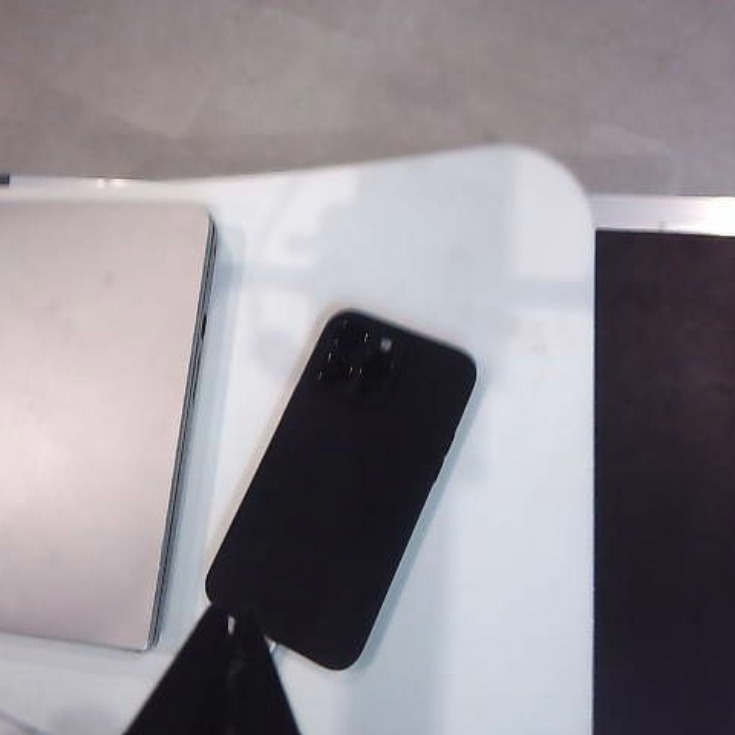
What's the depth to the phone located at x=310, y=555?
Roughly 328mm.
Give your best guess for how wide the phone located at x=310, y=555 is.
Roughly 80mm.
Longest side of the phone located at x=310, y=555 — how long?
Roughly 161mm.
